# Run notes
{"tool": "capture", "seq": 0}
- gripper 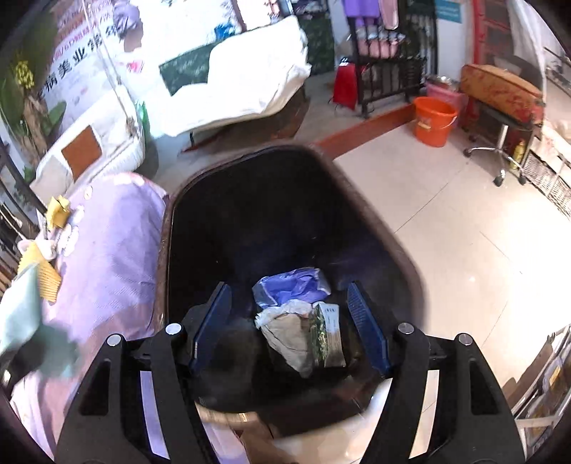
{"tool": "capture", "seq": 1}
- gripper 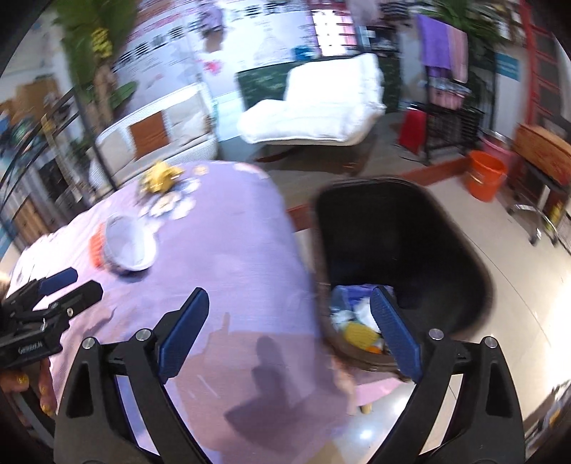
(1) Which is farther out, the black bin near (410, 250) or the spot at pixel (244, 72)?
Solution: the spot at pixel (244, 72)
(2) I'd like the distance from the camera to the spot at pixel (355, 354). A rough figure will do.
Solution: roughly 158 mm
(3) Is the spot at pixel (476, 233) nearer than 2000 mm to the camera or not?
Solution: yes
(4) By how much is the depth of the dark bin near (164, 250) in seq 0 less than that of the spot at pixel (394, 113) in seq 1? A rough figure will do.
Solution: 1938 mm
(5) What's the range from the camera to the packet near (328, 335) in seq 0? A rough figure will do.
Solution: roughly 330 mm
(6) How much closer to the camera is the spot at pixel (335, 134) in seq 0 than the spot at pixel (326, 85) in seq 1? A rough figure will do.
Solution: 314 mm
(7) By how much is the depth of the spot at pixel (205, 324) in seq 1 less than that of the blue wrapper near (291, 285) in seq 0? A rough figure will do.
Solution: 275 mm
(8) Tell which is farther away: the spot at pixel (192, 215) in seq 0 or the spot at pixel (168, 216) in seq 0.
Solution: the spot at pixel (192, 215) in seq 0
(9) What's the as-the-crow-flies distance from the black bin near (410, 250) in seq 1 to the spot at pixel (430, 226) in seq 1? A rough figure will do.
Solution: roughly 87 mm
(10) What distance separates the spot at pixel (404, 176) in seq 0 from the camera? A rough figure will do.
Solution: roughly 1000 mm
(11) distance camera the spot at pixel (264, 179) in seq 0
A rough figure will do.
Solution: roughly 305 mm
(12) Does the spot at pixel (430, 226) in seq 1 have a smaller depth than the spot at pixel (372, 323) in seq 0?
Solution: no
